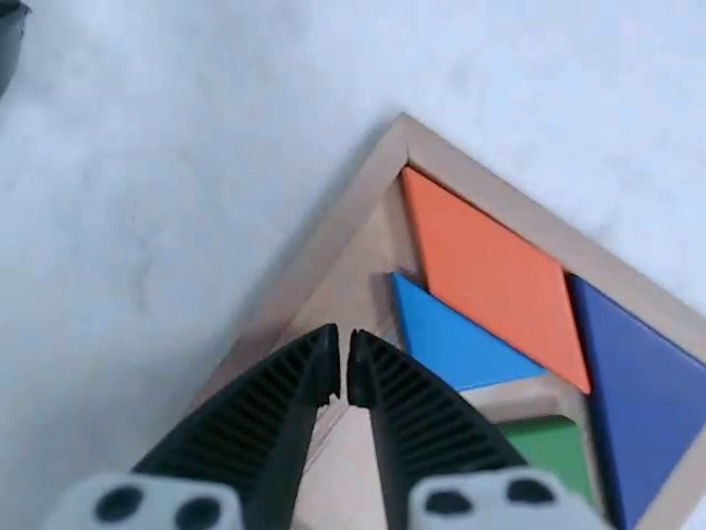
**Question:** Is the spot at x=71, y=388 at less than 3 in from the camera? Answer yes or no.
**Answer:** no

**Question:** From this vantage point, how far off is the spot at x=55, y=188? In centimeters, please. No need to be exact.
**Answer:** The camera is 13 cm from the spot at x=55, y=188.

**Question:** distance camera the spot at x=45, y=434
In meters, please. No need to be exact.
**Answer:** I'd say 0.13 m.

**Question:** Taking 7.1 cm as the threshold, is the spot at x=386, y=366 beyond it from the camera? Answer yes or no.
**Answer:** yes

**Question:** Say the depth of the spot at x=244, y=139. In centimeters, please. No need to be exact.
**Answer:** Around 13 cm.

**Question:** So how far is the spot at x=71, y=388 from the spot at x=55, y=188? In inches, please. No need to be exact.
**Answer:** Somewhere around 2 in.

